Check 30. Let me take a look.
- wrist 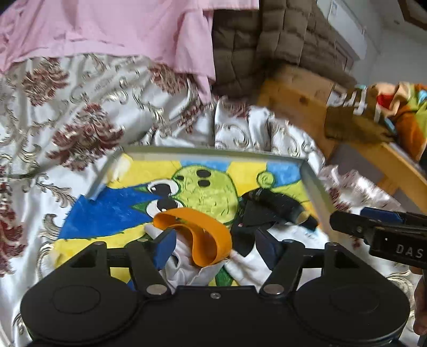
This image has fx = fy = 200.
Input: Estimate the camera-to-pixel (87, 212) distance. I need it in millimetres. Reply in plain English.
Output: That's 223 millimetres.
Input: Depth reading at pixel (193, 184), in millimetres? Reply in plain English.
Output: It's roughly 321 millimetres from the lens.
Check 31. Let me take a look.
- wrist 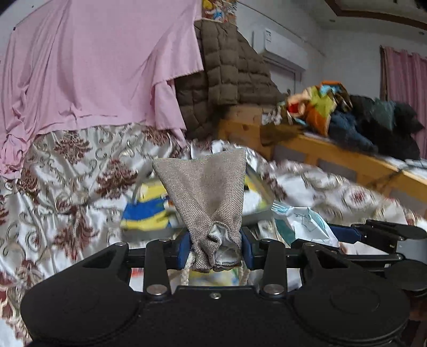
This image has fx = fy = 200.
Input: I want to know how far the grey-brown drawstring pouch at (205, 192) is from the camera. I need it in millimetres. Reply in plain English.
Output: The camera is 176 millimetres from the grey-brown drawstring pouch at (205, 192).
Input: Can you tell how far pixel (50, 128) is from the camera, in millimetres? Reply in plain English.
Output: About 609 millimetres from the camera.
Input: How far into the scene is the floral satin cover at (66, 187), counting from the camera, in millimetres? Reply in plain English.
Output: It's roughly 496 millimetres from the lens.
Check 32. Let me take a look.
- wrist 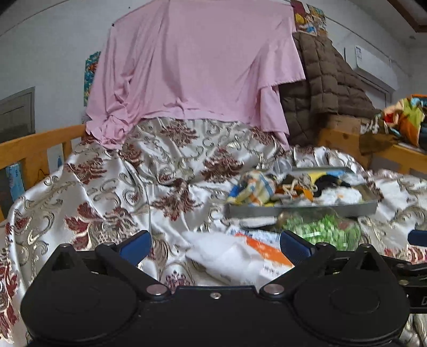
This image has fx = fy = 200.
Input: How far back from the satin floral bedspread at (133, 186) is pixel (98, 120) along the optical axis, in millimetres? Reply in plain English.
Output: Roughly 354 millimetres.
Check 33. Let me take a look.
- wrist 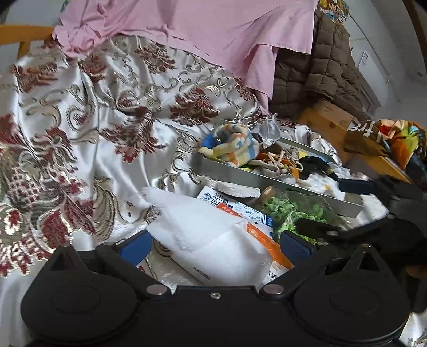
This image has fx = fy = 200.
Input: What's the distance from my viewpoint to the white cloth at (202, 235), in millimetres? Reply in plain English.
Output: The depth is 153 millimetres.
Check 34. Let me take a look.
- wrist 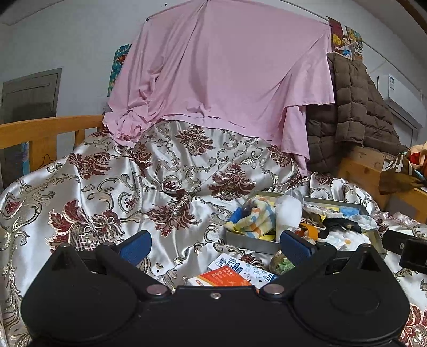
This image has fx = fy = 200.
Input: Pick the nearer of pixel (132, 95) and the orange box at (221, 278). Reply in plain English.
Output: The nearer one is the orange box at (221, 278).
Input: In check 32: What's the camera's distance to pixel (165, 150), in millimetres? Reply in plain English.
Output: Approximately 702 millimetres.
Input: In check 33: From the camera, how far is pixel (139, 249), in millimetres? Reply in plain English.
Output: Its depth is about 113 millimetres.
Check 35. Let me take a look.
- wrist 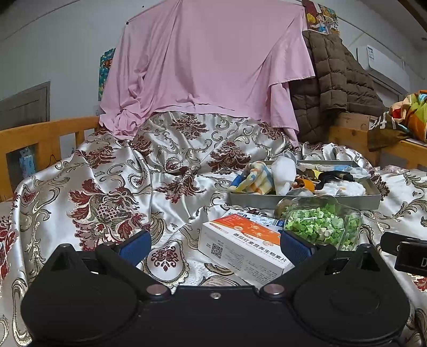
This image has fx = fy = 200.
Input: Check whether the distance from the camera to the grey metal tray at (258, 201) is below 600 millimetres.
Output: Yes.
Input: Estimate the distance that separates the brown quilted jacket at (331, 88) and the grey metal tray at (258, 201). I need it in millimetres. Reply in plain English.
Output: Straight line: 689 millimetres.
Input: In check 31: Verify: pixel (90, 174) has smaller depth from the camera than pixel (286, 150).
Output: Yes.
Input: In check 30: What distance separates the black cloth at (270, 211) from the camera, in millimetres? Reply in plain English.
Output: 229 millimetres from the camera.
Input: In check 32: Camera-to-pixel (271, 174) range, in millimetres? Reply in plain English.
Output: Maybe 498 millimetres.
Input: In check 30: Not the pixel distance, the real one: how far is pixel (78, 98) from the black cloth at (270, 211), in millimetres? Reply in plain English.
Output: That's roughly 460 millimetres.
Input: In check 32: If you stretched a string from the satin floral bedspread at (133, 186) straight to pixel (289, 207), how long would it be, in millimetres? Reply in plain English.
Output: Approximately 369 millimetres.
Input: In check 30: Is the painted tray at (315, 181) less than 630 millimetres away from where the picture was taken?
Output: Yes.
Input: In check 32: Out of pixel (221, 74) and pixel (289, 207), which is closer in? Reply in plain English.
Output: Pixel (289, 207), it seems.
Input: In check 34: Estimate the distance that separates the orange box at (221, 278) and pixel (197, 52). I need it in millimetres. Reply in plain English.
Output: Just about 1177 millimetres.
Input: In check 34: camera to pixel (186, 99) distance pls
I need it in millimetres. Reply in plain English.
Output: About 1053 millimetres from the camera.
